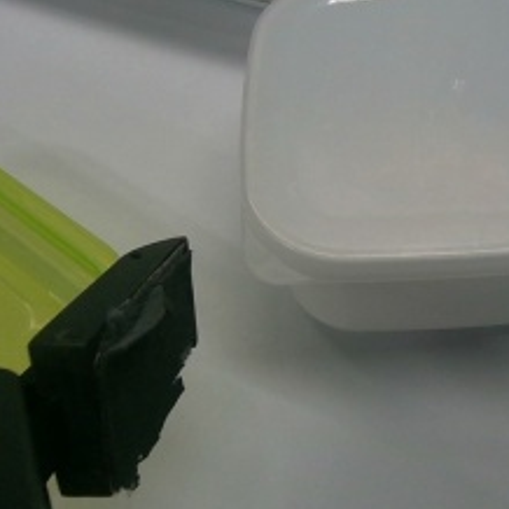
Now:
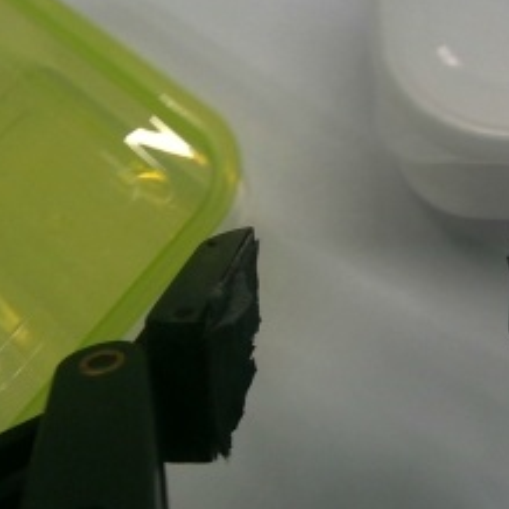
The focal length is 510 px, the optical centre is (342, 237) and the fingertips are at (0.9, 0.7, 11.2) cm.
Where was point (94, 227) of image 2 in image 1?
out of view
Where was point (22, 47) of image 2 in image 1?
out of view
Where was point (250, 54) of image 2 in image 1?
[159, 195]
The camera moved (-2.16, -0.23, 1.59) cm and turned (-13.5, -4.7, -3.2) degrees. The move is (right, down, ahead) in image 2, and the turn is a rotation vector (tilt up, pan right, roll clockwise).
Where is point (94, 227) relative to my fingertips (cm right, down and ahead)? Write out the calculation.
In image 1: out of view, so can't triangulate
Depth ~ 18.3 cm
Right of the camera = (x - centre x) * depth / focal length = (94 - 342) * 18.3 / 510 = -8.9 cm
Down from the camera = (y - centre y) * depth / focal length = (227 - 237) * 18.3 / 510 = -0.4 cm
From the fingertips = (right, down, depth) - fingertips = (-8.9, -0.4, 18.3) - (0.9, 0.7, 11.2) = (-9.8, -1.1, 7.1) cm
Would the fingertips close on that exact spot? no
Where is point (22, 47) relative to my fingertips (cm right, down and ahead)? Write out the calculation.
In image 1: out of view, so can't triangulate
Depth ~ 21.0 cm
Right of the camera ~ -13.4 cm
Down from the camera ~ -7.9 cm
From the fingertips = (right, down, depth) - fingertips = (-13.4, -7.9, 21.0) - (0.9, 0.7, 11.2) = (-14.3, -8.6, 9.8) cm
Would the fingertips close on that exact spot? no
